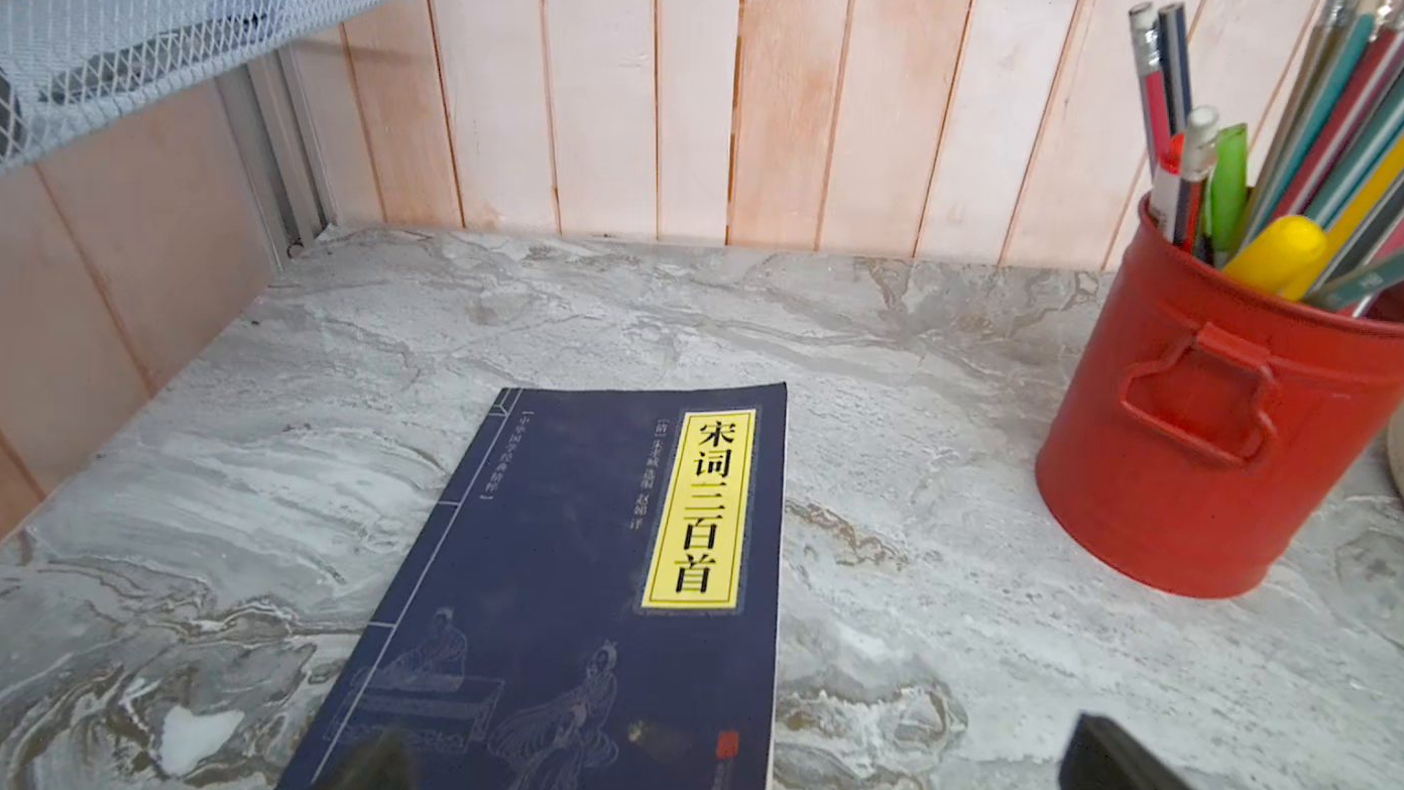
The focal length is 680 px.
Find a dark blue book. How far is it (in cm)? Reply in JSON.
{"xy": [564, 653], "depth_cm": 20.0}
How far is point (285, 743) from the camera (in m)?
0.19
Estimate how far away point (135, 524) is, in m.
0.25
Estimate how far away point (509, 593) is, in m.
0.22
